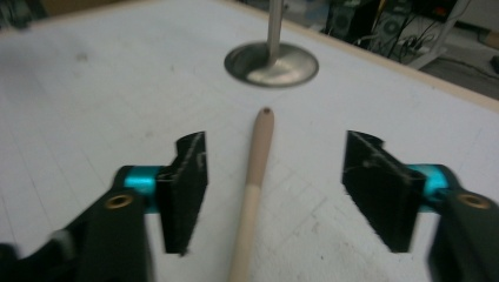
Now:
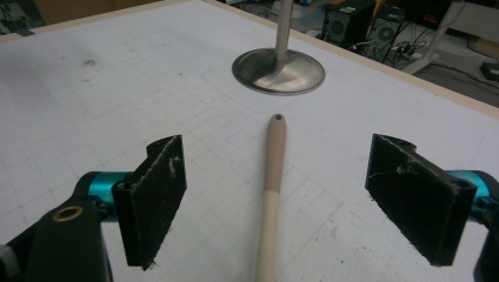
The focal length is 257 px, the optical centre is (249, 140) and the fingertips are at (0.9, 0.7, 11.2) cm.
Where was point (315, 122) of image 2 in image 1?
[305, 116]
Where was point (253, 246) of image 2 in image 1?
[231, 241]
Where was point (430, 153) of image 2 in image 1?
[421, 147]
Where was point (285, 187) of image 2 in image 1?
[269, 181]
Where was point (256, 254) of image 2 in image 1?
[233, 249]
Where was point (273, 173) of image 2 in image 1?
[256, 167]
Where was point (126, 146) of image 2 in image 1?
[112, 139]
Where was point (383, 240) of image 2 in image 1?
[366, 236]
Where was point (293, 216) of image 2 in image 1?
[275, 211]
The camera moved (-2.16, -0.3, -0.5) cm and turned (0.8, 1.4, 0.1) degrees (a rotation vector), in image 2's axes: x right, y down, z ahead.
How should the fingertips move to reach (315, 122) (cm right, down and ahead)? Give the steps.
In image 1: (305, 116)
Lens distortion: small
Without the rotation = (305, 116) rotated by (-0.8, -1.4, -0.1) degrees = (298, 120)
Shift in x = 298 − 315 = -17 px
Pixels from centre = 298 − 249 = 49 px
Depth = (focal length × move right − pixels from centre × move ahead) / shift = (257 × (-2.16) − 49 × (-0.5)) / (-17) = (-555.12 − (-24.5)) / (-17) = -530.62 / (-17) = 31.2 cm
Right of the camera = (x − centre x) × depth / focal length = (315 − 249) × 31.2 / 257 = 8.0 cm
Down from the camera = (y − centre y) × depth / focal length = (122 − 140) × 31.2 / 257 = -2.2 cm
From the fingertips = (right, down, depth) − fingertips = (8.0, -2.2, 31.2) − (0.9, 0.7, 11.2) = (7.1, -2.9, 20.0) cm
Is that point where the fingertips would close? no
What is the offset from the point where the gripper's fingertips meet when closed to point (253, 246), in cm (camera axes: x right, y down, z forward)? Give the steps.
In image 1: (231, 241)
Lens distortion: small
Without the rotation = (231, 241) rotated by (-0.8, -1.4, -0.1) degrees = (225, 245)
Shift in x = 225 − 253 = -28 px
Pixels from centre = 225 − 249 = -24 px
Depth = (focal length × move right − pixels from centre × move ahead) / shift = (257 × (-2.16) − (-24) × (-0.5)) / (-28) = (-555.12 − 12) / (-28) = -567.12 / (-28) = 20.3 cm
Right of the camera = (x − centre x) × depth / focal length = (253 − 249) × 20.3 / 257 = 0.3 cm
Down from the camera = (y − centre y) × depth / focal length = (246 − 140) × 20.3 / 257 = 8.4 cm
From the fingertips = (right, down, depth) − fingertips = (0.3, 8.4, 20.3) − (0.9, 0.7, 11.2) = (-0.6, 7.7, 9.1) cm
Is that point where the fingertips would close? no
